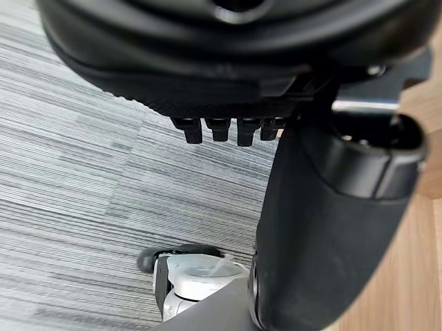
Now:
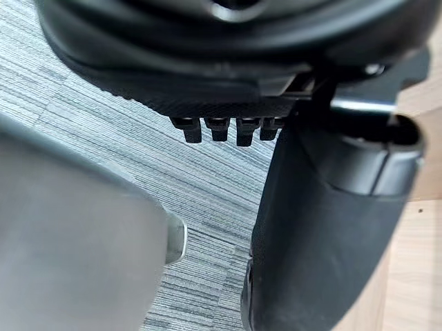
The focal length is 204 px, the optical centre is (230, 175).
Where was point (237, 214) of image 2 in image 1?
hidden
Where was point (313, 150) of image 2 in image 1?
on the gripper
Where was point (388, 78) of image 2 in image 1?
on the gripper
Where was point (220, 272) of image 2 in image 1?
hidden
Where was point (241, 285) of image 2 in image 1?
hidden
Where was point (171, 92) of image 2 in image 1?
on the gripper
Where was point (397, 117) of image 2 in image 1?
on the gripper
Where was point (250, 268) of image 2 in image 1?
on the gripper
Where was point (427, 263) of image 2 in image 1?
out of view
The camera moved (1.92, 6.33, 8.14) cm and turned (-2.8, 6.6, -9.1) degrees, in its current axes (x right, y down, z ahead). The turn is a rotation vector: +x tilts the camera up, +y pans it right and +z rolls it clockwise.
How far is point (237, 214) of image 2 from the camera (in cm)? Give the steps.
In image 1: hidden, so can't triangulate
Estimated depth ≈ 50.9 cm
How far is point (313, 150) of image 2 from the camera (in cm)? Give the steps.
In image 1: it moves with the camera, so can't triangulate
Estimated depth ≈ 4.5 cm
